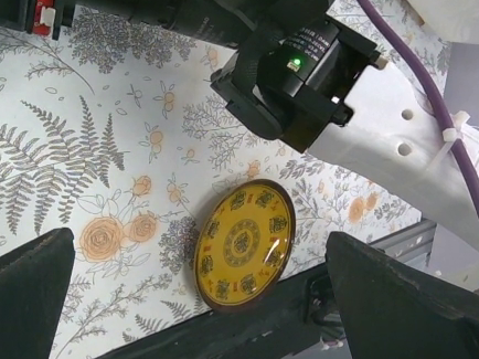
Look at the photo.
Q1. How much lateral travel brings the tool tip in line with the amber patterned plate at (245, 243)? Answer in a sentence.
A1. I need to move sideways to line up with the amber patterned plate at (245, 243), and the move is 0.047 m right.

Q2. What forward advance puts the fingertips level with the amber patterned plate at (245, 243)? Answer in a sentence.
A2. In the gripper's forward direction, the gap from the tips to the amber patterned plate at (245, 243) measures 0.178 m.

